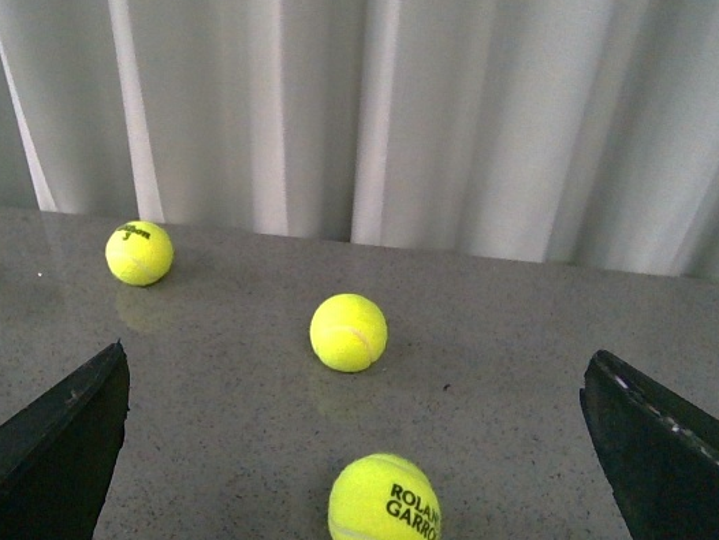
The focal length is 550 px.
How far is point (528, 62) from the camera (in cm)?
55.0
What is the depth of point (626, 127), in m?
0.594
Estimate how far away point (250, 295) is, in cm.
58.2
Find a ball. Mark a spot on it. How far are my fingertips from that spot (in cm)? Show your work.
Where the fingertips would meet: at (345, 362), depth ≈ 10.0 cm
Ball: at (384, 507), depth ≈ 31.6 cm
Ahead = object depth − fingertip depth = 31.6 − 10.0 = 21.6 cm
Right of the fingertips ≈ 4.0 cm
Down from the fingertips ≈ 13.4 cm
Total distance = √(ahead² + right² + down²) = √(21.6² + 4.0² + 13.4²) = 25.7 cm
